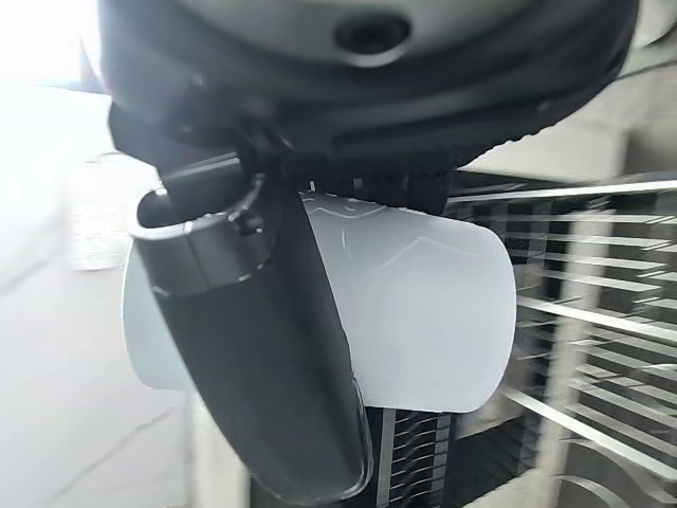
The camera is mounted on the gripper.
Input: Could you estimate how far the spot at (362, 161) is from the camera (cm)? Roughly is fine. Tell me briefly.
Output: The z-distance from the camera to the spot at (362, 161) is 7 cm.
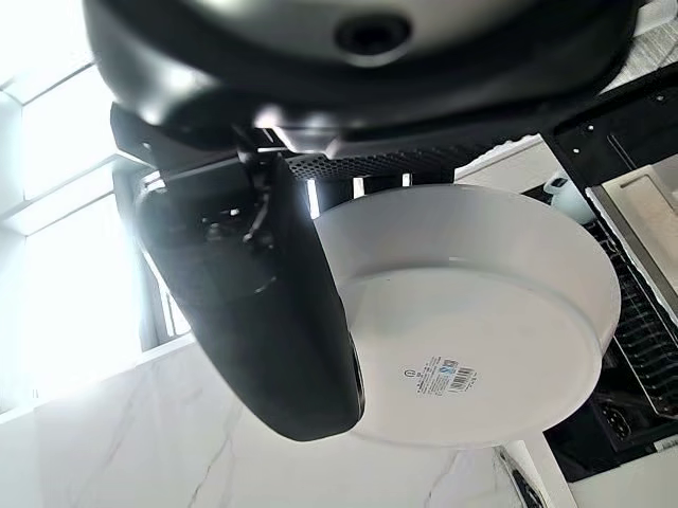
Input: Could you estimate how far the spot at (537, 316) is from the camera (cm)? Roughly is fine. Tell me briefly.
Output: The z-distance from the camera to the spot at (537, 316) is 14 cm.
